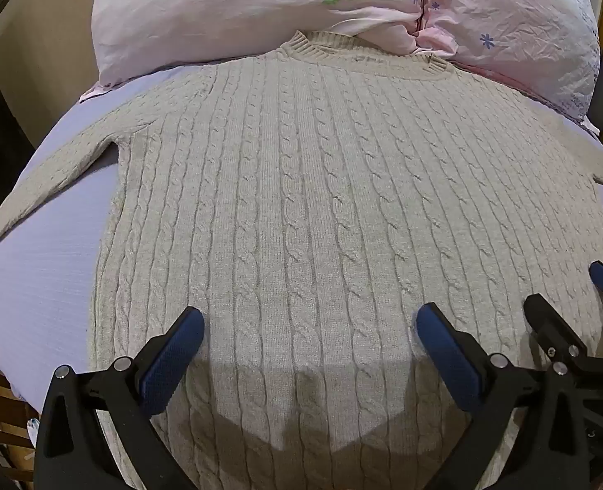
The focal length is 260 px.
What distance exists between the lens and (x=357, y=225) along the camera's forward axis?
0.443 feet

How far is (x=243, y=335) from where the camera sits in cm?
11.0

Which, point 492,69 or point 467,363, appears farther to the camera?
point 492,69

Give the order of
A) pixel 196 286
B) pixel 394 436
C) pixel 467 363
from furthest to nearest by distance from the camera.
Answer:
1. pixel 196 286
2. pixel 394 436
3. pixel 467 363

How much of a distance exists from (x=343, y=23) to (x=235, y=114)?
8.01 inches

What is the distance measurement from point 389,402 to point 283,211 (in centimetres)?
11.1

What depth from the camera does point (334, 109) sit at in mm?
189

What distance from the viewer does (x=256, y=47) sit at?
25.8 cm

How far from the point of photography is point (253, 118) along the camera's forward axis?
0.189m

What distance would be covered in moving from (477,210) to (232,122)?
0.636 feet

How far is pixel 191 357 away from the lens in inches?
3.72

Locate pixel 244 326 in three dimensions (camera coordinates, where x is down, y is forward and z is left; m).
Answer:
(0.037, 0.112, 0.026)

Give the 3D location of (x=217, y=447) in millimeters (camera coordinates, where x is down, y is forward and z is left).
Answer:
(91, 84, 39)

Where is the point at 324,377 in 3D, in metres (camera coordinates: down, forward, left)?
(0.057, 0.100, -0.010)

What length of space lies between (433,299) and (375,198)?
65 millimetres

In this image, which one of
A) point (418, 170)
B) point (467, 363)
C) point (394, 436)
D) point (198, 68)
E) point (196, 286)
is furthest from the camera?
point (198, 68)

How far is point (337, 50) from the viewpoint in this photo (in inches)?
9.96

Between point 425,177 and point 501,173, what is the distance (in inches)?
3.09

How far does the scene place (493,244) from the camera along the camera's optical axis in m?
0.124

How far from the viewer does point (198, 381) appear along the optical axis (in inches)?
3.92

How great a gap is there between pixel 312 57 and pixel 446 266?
0.273 metres

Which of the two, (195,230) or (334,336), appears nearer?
(334,336)

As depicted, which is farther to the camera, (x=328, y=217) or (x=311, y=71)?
(x=311, y=71)
